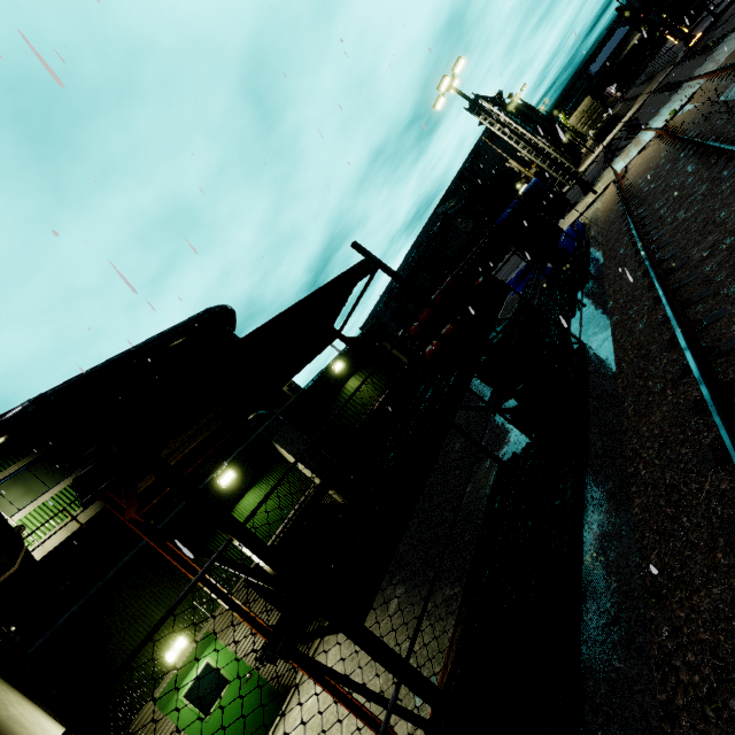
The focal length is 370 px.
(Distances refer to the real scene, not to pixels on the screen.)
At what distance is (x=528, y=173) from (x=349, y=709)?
2694 centimetres

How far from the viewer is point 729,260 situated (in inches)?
207

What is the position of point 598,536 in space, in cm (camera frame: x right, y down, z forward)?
(260, 190, 413)

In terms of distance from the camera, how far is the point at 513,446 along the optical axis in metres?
7.58

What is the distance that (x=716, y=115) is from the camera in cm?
1068

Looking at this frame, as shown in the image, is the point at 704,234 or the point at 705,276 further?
the point at 704,234

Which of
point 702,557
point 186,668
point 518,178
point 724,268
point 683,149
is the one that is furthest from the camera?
point 518,178

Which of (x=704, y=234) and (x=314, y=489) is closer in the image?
(x=704, y=234)

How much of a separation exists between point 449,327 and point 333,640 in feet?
26.1

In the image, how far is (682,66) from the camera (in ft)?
84.8

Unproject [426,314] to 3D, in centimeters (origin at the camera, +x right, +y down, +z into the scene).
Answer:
(109, -99, 680)

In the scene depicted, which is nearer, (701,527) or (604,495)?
(701,527)

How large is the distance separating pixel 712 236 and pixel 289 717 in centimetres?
1244

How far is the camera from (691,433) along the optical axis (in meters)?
3.78

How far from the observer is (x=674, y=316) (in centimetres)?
505

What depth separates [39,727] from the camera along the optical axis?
5492mm

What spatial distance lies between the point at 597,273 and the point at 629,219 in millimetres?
1525

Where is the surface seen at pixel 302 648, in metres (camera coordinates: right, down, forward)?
(-1.66, 7.20, 9.43)

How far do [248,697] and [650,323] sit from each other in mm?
11278

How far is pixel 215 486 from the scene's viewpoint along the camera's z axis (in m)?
10.9

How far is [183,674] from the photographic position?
26.7 feet

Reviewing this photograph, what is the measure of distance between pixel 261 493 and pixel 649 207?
13.8 m

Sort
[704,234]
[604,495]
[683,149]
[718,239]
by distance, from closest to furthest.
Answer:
[604,495] → [718,239] → [704,234] → [683,149]
